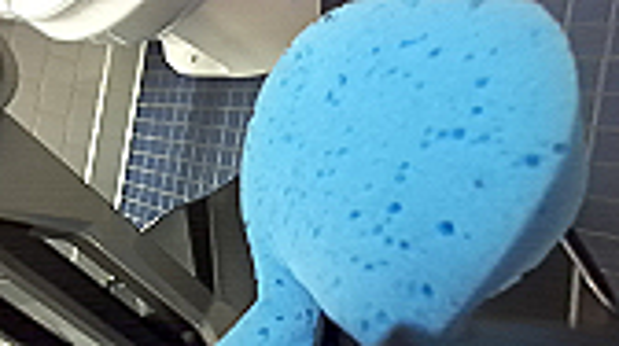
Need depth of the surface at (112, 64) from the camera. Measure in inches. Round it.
Around 37 inches
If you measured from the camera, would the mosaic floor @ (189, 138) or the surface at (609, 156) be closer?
The surface at (609, 156)
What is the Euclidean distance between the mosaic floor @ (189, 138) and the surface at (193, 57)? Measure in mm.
Around 215 millimeters
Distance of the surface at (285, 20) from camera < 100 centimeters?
Yep
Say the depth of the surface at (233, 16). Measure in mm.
Around 581 millimeters
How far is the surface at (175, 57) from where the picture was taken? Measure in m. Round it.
Around 0.89 meters
